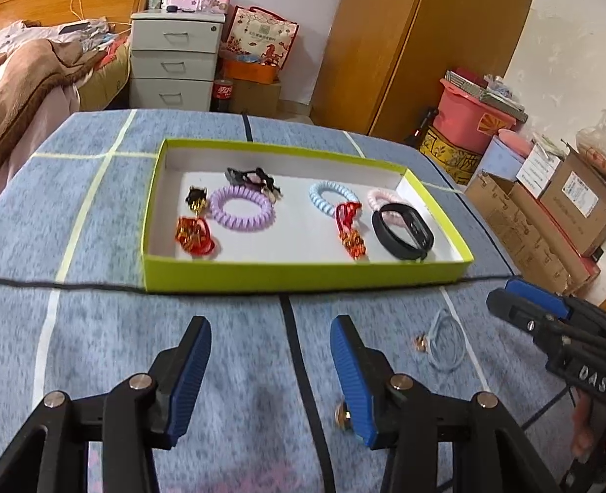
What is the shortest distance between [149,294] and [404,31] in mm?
1138

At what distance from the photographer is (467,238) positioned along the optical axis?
13.52 inches

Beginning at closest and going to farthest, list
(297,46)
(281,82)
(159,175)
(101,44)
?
(159,175) < (101,44) < (297,46) < (281,82)

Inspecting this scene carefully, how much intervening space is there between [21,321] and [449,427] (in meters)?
0.221

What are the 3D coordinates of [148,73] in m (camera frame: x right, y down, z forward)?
(-0.645, -0.753, 1.031)

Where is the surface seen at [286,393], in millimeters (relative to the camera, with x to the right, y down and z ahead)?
(-8, 85, 161)

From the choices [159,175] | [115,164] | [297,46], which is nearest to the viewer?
[159,175]

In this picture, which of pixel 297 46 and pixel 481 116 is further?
pixel 297 46

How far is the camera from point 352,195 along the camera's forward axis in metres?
0.306

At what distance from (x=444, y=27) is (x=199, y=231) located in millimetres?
1170

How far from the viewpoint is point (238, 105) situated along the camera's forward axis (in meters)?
1.496

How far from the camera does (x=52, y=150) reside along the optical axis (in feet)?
0.775

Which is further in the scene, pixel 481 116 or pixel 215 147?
pixel 481 116

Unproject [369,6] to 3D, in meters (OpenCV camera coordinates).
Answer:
(0.333, -1.059, 1.020)

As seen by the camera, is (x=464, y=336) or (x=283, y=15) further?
(x=283, y=15)

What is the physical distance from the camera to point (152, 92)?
1.103m

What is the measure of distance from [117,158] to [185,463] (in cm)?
28.1

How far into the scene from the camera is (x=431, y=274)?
9.67 inches

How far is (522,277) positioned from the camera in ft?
1.079

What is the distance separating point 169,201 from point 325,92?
156.0 cm

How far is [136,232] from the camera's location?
205 millimetres

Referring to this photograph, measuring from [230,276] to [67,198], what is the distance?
17.1 centimetres

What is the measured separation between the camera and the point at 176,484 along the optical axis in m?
0.104
